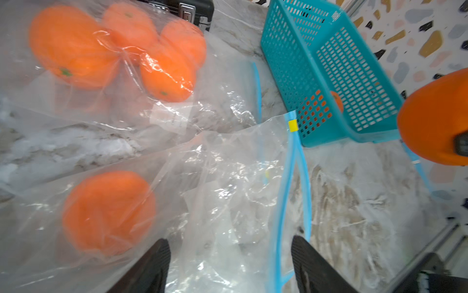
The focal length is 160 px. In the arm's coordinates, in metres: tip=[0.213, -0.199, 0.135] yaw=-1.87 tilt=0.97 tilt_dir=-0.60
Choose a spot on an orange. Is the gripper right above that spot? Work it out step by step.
Orange: at (70, 44)
Where the gripper would land: (190, 240)
Gap right in the picture ~ -0.141 m
Gap up in the picture ~ 0.156 m
Picture right, in the arm's axes = (cos(yaw), sin(yaw)) = (cos(-1.87), sin(-1.87)) = (-0.295, -0.956)
Picture up, in the arm's axes = (-sin(yaw), cos(yaw)) = (0.956, -0.295)
Move = gap right * picture right + gap up * picture up = -0.141 * (-0.295, -0.956) + 0.156 * (0.956, -0.295) = (0.191, 0.089) m
Goal = tip + move = (0.213, -0.199) + (0.191, 0.089) = (0.404, -0.110) m
Distance to move = sqrt(0.191**2 + 0.089**2) = 0.211 m
Lined up (within 0.02 m)? 0.211 >= 0.02, so no
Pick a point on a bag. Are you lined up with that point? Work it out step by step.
Bag: at (203, 193)
Where the gripper would land: (190, 240)
Gap right in the picture ~ 0.012 m
Gap up in the picture ~ 0.053 m
Picture right, in the arm's axes = (cos(yaw), sin(yaw)) = (cos(-1.87), sin(-1.87)) = (-0.295, -0.956)
Picture up, in the arm's axes = (-sin(yaw), cos(yaw)) = (0.956, -0.295)
Move = gap right * picture right + gap up * picture up = 0.012 * (-0.295, -0.956) + 0.053 * (0.956, -0.295) = (0.047, -0.027) m
Goal = tip + move = (0.213, -0.199) + (0.047, -0.027) = (0.260, -0.226) m
Distance to move = sqrt(0.047**2 + (-0.027)**2) = 0.054 m
Lined up (within 0.02 m)? 0.054 >= 0.02, so no
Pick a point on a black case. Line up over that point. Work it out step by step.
Black case: at (195, 11)
Where the gripper would land: (190, 240)
Gap right in the picture ~ -0.036 m, ignoring height (the point only appears right of the landing spot because of the viewpoint)
Gap up in the picture ~ 0.332 m
Picture right, in the arm's axes = (cos(yaw), sin(yaw)) = (cos(-1.87), sin(-1.87)) = (-0.295, -0.956)
Picture up, in the arm's axes = (-sin(yaw), cos(yaw)) = (0.956, -0.295)
Move = gap right * picture right + gap up * picture up = -0.036 * (-0.295, -0.956) + 0.332 * (0.956, -0.295) = (0.328, -0.064) m
Goal = tip + move = (0.213, -0.199) + (0.328, -0.064) = (0.541, -0.263) m
Distance to move = sqrt(0.328**2 + (-0.064)**2) = 0.334 m
Lined up before moving (within 0.02 m)? 0.334 >= 0.02, so no
